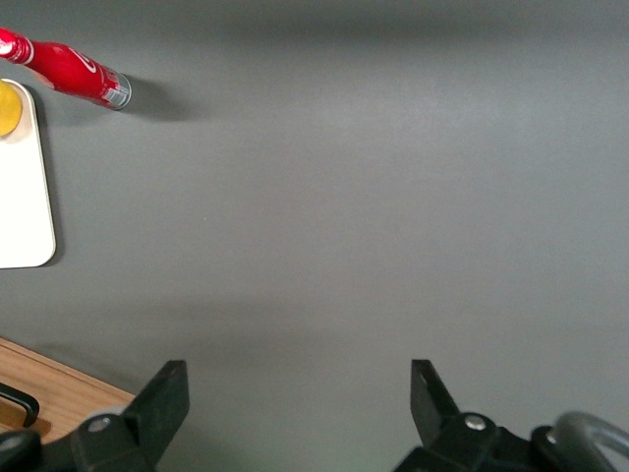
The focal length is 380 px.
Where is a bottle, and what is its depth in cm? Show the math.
Position in the image: (64, 69)
Edges: (53, 87), (72, 49)
Size in pixels = √((72 − 53)² + (87 − 49)²) = 42 px
Physical size ≈ 4.7 cm
Depth = focal length × physical size / size in pixels = 380 × 4.7 / 42 = 42.5 cm
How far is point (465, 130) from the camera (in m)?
0.539
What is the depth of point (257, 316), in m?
0.572
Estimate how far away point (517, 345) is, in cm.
57.9
